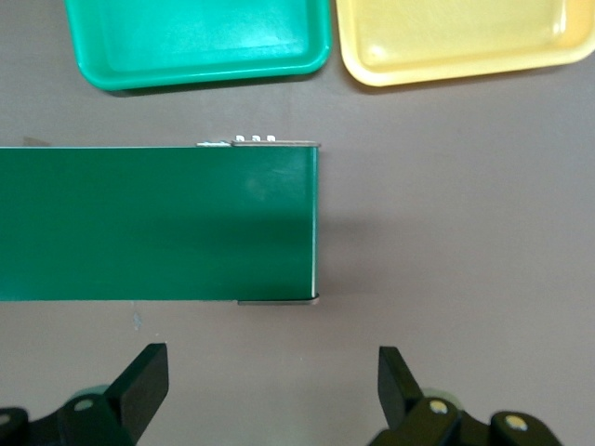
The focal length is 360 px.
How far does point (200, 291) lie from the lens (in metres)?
0.352

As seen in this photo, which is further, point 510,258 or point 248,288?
point 510,258

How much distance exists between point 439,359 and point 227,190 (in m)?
0.338

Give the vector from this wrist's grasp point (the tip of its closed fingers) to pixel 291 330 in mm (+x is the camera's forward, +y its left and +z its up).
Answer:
(276, -1, -70)

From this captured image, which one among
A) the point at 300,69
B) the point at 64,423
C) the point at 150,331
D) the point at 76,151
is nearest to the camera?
the point at 64,423

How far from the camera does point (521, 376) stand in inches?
18.13

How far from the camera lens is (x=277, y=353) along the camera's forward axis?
446mm

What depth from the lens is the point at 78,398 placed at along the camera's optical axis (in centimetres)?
10.9

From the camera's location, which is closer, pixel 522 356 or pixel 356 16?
pixel 356 16

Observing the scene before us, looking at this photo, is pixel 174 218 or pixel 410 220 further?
pixel 410 220

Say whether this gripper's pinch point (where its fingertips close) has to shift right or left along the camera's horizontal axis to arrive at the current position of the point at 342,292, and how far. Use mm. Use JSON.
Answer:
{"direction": "right", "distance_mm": 62}

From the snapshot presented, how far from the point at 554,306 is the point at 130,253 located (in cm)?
49.2

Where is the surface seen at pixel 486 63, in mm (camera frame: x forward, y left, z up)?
(358, -188, 162)

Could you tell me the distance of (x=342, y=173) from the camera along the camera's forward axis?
1.318ft

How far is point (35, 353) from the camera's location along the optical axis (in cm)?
43.8

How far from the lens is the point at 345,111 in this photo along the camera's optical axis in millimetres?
388

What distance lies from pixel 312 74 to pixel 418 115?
123 mm

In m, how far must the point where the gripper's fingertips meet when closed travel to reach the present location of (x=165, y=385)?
0.048

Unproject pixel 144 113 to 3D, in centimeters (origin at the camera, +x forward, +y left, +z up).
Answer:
(38.5, 16.7, 11.9)

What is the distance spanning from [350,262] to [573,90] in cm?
30.7

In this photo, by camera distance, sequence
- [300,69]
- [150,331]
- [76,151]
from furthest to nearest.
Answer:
[150,331], [300,69], [76,151]

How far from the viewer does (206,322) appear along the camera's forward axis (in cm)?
43.5

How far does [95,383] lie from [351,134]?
43.8 centimetres

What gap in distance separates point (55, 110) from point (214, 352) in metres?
0.328

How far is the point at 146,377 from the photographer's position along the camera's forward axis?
0.422ft

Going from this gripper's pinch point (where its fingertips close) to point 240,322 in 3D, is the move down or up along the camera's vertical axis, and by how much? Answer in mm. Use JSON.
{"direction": "down", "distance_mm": 60}

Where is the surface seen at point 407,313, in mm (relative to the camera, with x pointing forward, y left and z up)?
(438, -132, -109)
